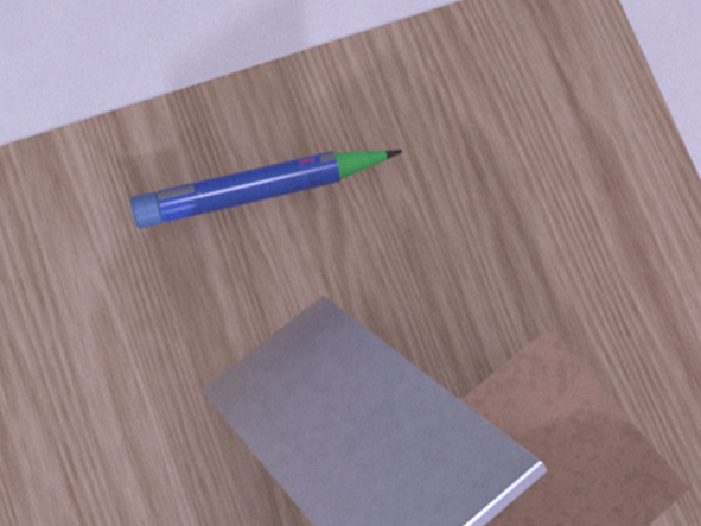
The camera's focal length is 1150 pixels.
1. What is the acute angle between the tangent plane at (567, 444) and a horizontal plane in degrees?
approximately 0 deg
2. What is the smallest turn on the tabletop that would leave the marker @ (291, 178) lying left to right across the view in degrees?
approximately 15 deg
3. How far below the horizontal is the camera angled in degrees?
approximately 75 deg
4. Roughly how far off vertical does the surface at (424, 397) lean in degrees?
approximately 40 deg
